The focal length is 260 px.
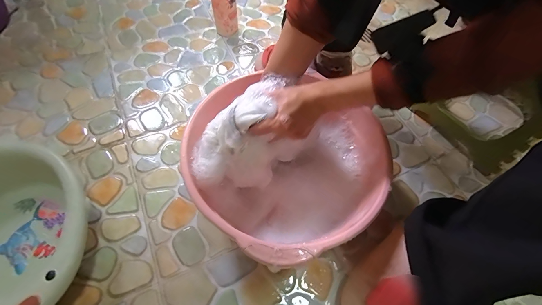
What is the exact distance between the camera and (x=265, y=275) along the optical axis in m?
0.448

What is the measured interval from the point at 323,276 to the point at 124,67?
67.2 cm

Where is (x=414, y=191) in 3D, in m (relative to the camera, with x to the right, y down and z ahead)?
(0.295, 0.080, 0.541)

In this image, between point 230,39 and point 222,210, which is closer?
point 222,210

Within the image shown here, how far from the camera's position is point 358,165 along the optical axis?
1.655 ft

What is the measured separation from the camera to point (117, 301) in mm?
416

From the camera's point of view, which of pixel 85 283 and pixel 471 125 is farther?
pixel 471 125

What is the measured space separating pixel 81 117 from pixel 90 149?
0.098 m

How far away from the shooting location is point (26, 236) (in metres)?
0.450

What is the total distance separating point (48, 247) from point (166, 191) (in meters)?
0.203

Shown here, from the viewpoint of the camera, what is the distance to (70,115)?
1.930ft

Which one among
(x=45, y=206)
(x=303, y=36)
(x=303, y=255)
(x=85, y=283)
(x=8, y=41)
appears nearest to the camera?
(x=303, y=255)

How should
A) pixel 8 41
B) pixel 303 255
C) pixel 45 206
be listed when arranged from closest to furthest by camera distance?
pixel 303 255, pixel 45 206, pixel 8 41

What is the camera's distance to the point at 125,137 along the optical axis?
0.569m

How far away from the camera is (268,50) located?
627 mm

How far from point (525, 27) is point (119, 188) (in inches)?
24.14

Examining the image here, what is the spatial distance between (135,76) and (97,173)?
0.897 ft

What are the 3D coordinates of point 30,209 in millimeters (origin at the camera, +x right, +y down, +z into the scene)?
(-436, 104, 478)

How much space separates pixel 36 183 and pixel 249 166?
0.412 metres

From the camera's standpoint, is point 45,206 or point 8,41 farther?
point 8,41

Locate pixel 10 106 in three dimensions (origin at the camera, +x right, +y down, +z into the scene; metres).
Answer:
(-0.576, -0.102, 0.582)

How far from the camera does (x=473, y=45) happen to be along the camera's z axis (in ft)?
0.941

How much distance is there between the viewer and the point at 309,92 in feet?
1.278
